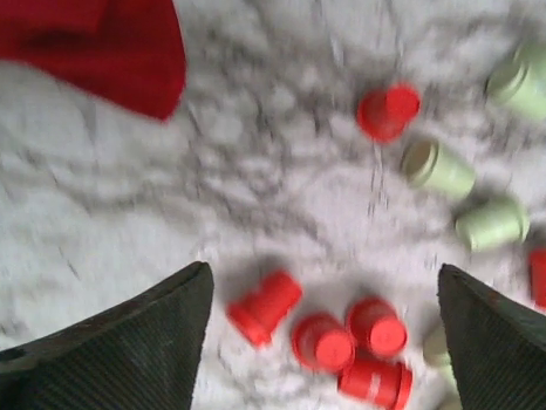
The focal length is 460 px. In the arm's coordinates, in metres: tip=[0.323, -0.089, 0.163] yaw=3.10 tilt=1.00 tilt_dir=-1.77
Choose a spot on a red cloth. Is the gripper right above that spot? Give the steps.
Red cloth: pixel (60, 16)
Going straight down, the gripper lands at: (261, 269)
Gap right in the image ~ -0.113 m
Gap up in the image ~ 0.130 m
Image right, in the arm's axes = (cos(yaw), sin(yaw)) = (cos(3.10), sin(3.10)) = (-0.999, 0.042)
Image up, in the arm's axes = (-sin(yaw), cos(yaw)) = (-0.042, -0.999)
Move = gap right * image right + gap up * image up = -0.113 * (-0.999, 0.042) + 0.130 * (-0.042, -0.999) = (0.107, -0.135) m
New position = tip + move = (0.323, -0.089) + (0.107, -0.135) = (0.430, -0.224) m
Distance to move = sqrt(0.107**2 + (-0.135)**2) = 0.172 m
Lined up (within 0.02 m)? 0.172 >= 0.02, so no
